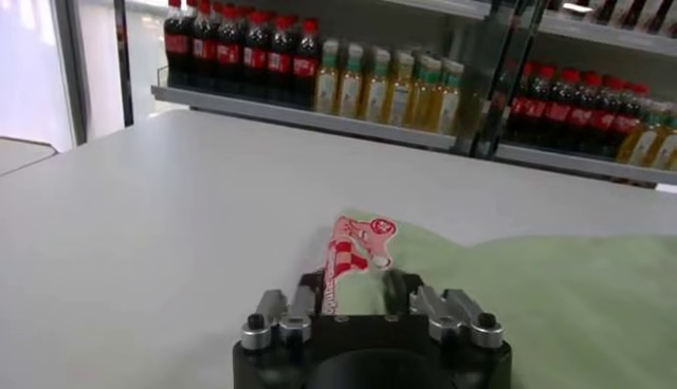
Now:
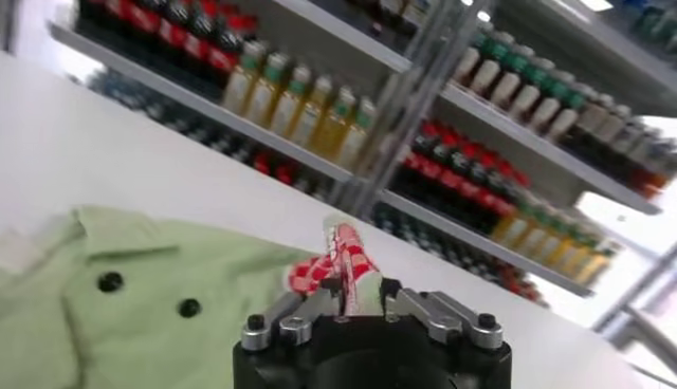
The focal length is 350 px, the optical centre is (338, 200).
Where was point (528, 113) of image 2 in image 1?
[633, 14]
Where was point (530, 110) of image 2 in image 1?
[635, 9]
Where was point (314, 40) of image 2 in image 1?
[373, 20]
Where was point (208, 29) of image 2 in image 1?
[287, 41]
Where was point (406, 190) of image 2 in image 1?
[513, 138]
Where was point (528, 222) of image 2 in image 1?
[657, 131]
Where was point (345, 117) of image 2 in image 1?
[436, 83]
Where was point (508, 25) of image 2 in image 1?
out of view
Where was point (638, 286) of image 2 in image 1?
out of view
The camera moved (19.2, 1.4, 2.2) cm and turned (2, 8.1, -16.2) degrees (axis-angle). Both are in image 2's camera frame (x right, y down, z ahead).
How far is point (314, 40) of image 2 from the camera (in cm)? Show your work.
In image 1: (373, 20)
Lens distortion: small
With the camera's turn undone = (373, 20) rotated by (-2, -8.1, 16.2) degrees = (370, 47)
Disparity in x = 370 − 314 = 56 px
Pixels from centre = 370 − 338 = 32 px
Depth = (focal length × move right − pixels from centre × move ahead) ÷ disparity = (350 × 19.2 − 32 × 2.2) ÷ 56 = (6720 − 70.4) ÷ 56 = 6649.6 ÷ 56 = 118.7 cm
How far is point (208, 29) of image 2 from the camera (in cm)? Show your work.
In image 1: (287, 41)
Lens distortion: small
With the camera's turn undone = (287, 41) rotated by (-2, -8.1, 16.2) degrees = (283, 37)
Disparity in x = 283 − 208 = 75 px
Pixels from centre = 283 − 338 = -55 px
Depth = (focal length × move right − pixels from centre × move ahead) ÷ disparity = (350 × 19.2 − (-55) × 2.2) ÷ 75 = (6720 − (-121)) ÷ 75 = 6841 ÷ 75 = 91.2 cm
